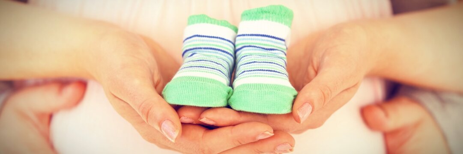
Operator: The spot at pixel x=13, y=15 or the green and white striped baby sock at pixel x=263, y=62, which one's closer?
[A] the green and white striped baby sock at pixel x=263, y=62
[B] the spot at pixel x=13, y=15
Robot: [A] the green and white striped baby sock at pixel x=263, y=62
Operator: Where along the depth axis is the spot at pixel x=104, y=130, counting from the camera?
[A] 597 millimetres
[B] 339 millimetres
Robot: [B] 339 millimetres
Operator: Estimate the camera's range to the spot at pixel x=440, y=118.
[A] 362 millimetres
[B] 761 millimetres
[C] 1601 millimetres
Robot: [A] 362 millimetres
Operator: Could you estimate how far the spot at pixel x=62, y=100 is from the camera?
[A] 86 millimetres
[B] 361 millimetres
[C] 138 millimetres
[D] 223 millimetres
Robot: [B] 361 millimetres
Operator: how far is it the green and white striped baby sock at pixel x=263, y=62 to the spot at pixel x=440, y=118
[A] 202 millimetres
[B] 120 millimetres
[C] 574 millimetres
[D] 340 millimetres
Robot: [A] 202 millimetres
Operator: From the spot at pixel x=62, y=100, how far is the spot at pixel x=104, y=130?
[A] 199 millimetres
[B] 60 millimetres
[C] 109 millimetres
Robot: [B] 60 millimetres
